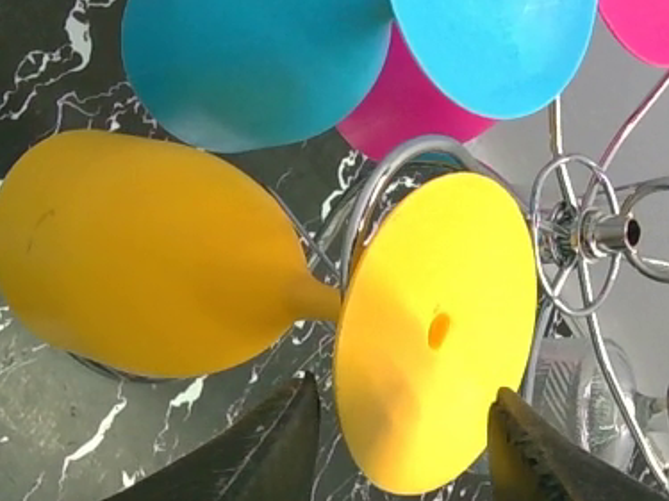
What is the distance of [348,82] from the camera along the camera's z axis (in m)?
0.24

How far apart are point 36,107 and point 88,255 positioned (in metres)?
0.27

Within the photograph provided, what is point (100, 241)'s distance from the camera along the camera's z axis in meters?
0.21

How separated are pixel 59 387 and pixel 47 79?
18.7cm

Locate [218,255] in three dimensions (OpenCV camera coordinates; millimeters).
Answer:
(-32, 2, 199)

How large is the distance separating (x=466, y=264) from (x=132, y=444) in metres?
0.36

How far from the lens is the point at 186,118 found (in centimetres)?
28.2

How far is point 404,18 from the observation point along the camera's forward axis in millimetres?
161

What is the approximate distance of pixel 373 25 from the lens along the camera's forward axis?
22.4cm

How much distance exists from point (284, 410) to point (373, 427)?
0.088 feet

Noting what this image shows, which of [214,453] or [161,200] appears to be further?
[161,200]

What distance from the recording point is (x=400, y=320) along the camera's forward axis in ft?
0.49

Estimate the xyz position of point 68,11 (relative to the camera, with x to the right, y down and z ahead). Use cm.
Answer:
(-16.2, -14.6, 46.1)

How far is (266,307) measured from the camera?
20.0cm

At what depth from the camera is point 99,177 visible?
0.22m

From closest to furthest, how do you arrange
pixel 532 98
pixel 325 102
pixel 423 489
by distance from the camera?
pixel 423 489, pixel 532 98, pixel 325 102

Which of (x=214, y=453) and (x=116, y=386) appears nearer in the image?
(x=214, y=453)

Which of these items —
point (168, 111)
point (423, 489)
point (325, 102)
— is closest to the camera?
point (423, 489)

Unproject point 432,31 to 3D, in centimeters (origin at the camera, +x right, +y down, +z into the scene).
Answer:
(2.3, -5.1, 16.6)

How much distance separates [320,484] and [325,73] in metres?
0.41

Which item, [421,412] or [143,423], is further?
[143,423]

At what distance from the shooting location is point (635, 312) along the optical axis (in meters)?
0.78

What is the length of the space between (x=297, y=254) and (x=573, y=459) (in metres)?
0.12
